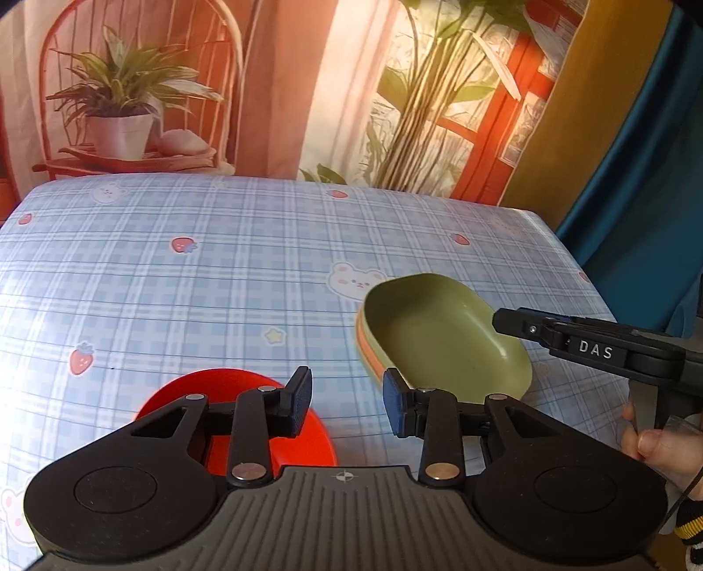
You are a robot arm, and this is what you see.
- Say the depth of the point at [272, 18]. Measure in inches.
- approx. 12.8 in
- So which is further, the point at [268, 63] or the point at [479, 334]?
- the point at [268, 63]
- Depth of the point at [161, 413] from the viewer in inches?
- approx. 3.1 in
- Compute the norm of the vector from the point at [268, 63] to the point at [411, 200]. Measure in inches.
- approx. 12.0 in
- Tell me by how much the point at [411, 200] is farther from the camera than the point at [88, 266]. Measure in inches.
- approx. 8.9 in
- How much distance separates the camera from the point at [230, 378] in inches?
- approx. 7.3 in
